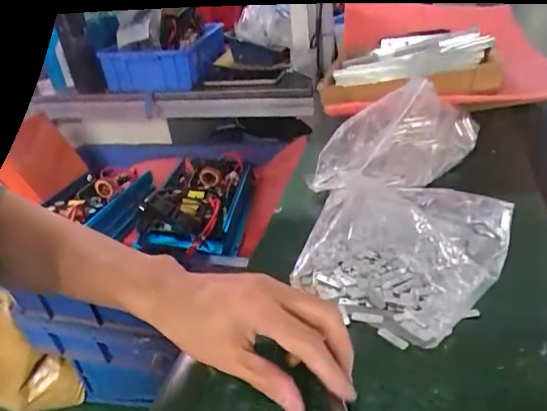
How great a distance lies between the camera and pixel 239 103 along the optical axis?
0.846 metres

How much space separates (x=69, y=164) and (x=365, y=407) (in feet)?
2.766

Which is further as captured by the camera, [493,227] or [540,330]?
[493,227]

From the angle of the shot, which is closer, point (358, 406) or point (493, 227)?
point (358, 406)

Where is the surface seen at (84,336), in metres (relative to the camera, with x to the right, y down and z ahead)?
(-0.381, 0.265, 0.927)

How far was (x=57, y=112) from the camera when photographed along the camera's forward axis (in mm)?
971

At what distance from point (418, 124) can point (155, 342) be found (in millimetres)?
627

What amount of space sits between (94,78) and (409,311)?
0.769 meters

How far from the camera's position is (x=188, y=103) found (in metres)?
0.860

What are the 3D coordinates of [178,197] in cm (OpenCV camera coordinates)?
(-15.5, -1.3, 75.1)

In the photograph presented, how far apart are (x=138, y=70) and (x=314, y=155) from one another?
0.366m

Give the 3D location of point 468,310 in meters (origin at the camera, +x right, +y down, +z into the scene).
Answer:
(0.156, 0.084, 0.368)

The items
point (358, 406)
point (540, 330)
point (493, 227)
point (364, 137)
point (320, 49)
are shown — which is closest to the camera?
point (358, 406)

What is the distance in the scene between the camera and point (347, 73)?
643mm

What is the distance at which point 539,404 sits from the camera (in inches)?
11.90

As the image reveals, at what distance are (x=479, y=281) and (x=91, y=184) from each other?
2.156ft

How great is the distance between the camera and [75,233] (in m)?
0.388

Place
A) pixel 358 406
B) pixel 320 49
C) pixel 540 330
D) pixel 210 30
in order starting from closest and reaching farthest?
pixel 358 406, pixel 540 330, pixel 320 49, pixel 210 30

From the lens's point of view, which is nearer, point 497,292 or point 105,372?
point 497,292

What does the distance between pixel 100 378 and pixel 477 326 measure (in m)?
0.970

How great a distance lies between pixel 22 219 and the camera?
394 mm

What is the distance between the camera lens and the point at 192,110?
902 millimetres

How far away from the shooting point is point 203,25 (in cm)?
91.6
